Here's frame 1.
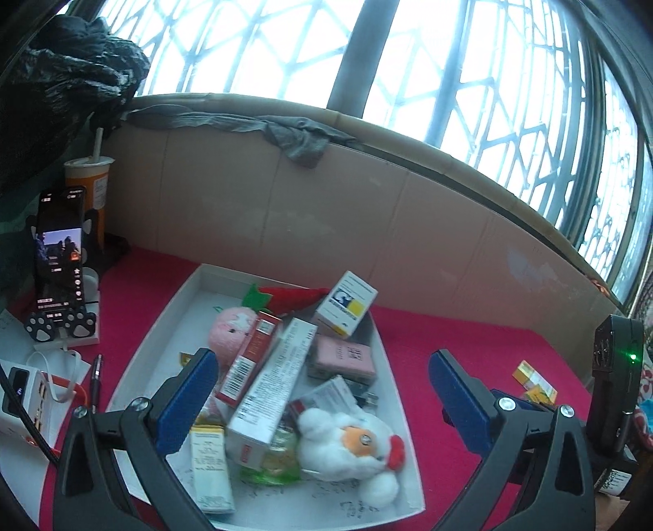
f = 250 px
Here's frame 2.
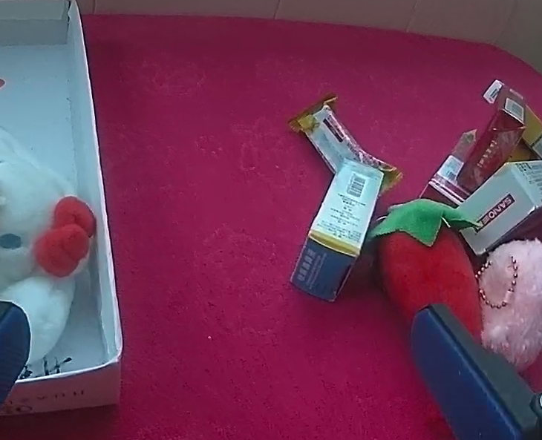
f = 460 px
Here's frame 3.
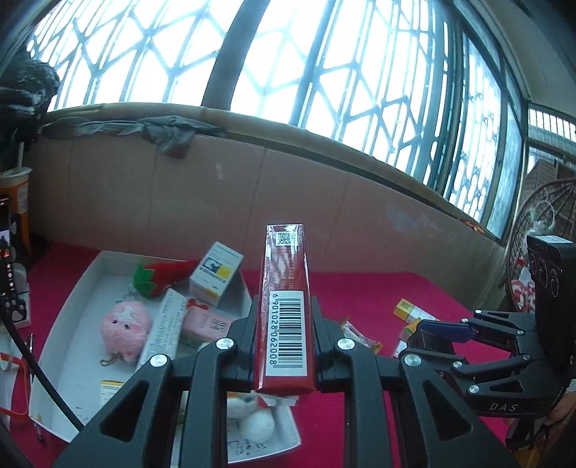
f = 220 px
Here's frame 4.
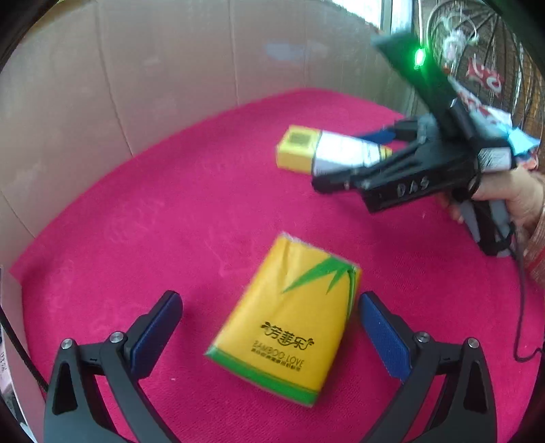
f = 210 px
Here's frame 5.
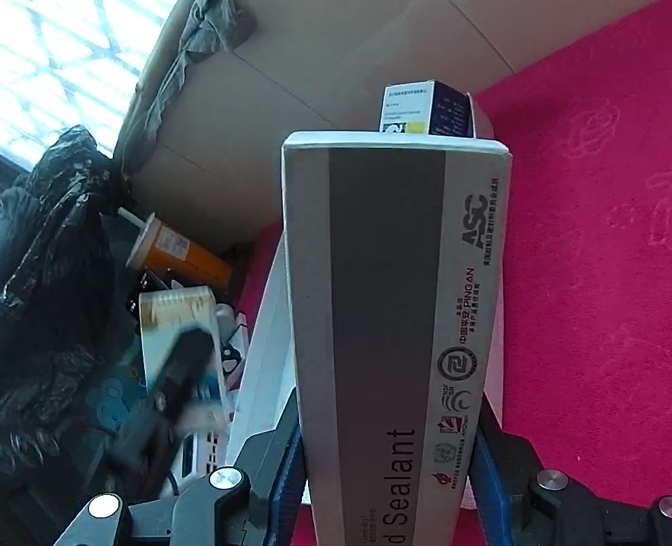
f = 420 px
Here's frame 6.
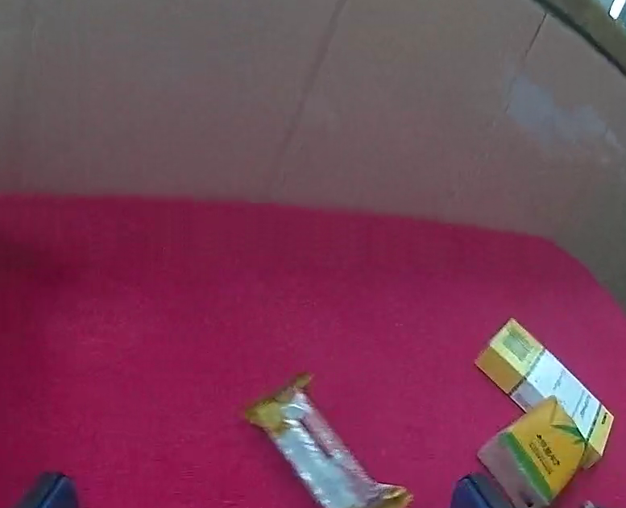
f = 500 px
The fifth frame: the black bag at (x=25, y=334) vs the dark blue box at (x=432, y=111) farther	black bag
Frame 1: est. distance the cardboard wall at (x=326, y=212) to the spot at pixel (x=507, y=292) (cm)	47
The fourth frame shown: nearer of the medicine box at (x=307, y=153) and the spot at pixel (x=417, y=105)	medicine box at (x=307, y=153)
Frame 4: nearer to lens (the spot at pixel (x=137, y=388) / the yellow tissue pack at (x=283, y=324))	spot at pixel (x=137, y=388)
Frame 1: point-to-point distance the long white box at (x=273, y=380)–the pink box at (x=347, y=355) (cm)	11
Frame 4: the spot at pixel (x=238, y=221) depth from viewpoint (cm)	16
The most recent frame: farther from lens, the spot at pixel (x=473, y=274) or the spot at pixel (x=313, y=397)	spot at pixel (x=473, y=274)
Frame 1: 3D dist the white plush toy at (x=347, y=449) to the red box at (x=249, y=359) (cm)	10
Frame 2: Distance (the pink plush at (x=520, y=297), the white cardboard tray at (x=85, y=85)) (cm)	24
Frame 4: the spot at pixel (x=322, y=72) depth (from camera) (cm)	41
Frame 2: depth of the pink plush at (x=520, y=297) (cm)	18
